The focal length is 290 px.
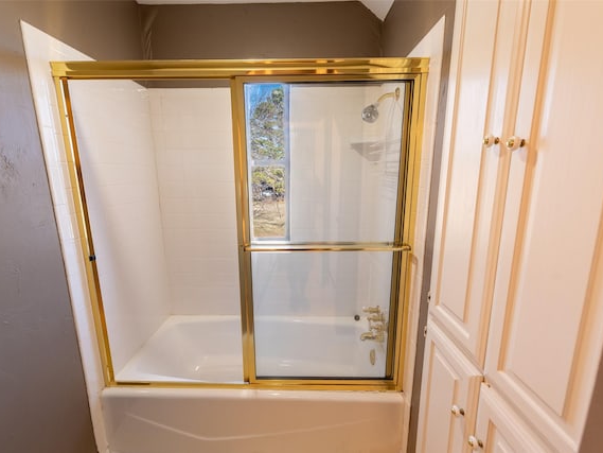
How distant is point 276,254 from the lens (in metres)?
1.92

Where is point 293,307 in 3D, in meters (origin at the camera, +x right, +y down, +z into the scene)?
(-0.07, 0.62, 2.19)

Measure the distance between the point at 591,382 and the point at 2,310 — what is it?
155 centimetres

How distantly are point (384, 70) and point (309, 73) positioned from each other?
318 mm

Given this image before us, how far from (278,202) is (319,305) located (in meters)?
0.89

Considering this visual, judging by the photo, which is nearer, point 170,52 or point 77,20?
point 77,20

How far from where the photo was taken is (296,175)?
6.61ft

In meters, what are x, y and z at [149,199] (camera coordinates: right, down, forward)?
(-1.10, -0.19, 2.04)

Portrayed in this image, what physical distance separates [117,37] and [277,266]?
1.72 meters

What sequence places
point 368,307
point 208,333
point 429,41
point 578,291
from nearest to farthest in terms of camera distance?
point 578,291
point 429,41
point 368,307
point 208,333

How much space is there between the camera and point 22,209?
102cm

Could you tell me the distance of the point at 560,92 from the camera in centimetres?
52

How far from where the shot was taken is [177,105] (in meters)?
2.07

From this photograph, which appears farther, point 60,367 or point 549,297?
point 60,367

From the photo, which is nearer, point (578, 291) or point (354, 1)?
point (578, 291)

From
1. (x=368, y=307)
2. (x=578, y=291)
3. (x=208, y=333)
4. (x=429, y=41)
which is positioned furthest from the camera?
(x=208, y=333)

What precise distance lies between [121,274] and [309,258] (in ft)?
4.06

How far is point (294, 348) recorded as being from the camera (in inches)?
79.6

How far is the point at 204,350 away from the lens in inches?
88.3

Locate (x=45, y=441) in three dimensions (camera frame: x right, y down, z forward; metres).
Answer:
(-1.03, 0.87, 1.12)

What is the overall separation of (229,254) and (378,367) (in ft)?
4.36

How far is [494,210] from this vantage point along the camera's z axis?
688 millimetres

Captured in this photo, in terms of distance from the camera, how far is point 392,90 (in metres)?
1.44
